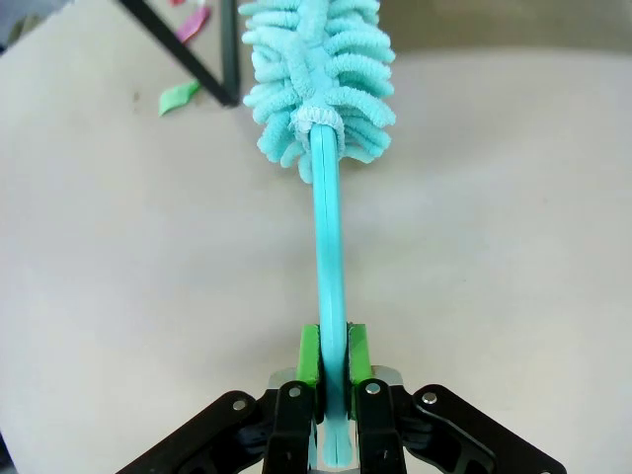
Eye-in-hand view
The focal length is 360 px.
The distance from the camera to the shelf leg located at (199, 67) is 7 inches.
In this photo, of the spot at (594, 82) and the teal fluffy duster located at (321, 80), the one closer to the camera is the teal fluffy duster located at (321, 80).
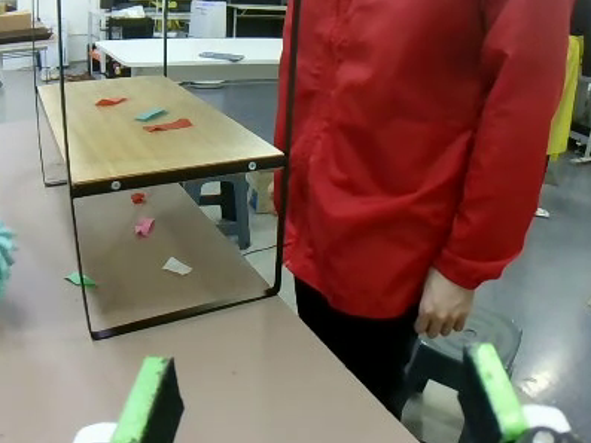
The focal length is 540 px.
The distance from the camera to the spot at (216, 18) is 201 inches.
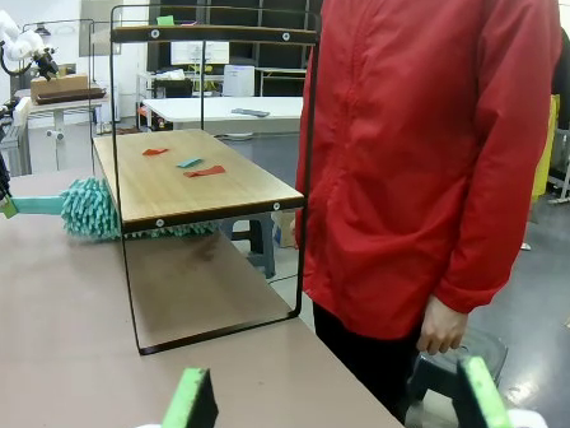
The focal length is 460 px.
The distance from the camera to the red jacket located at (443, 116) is 21 inches.
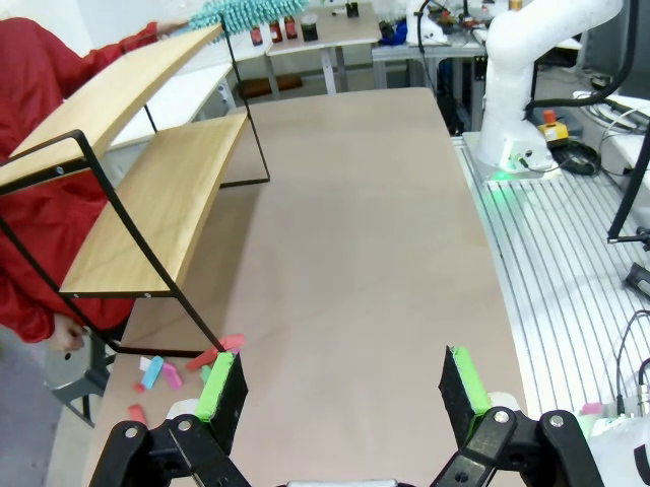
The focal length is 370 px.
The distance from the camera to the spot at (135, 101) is 12 inches.
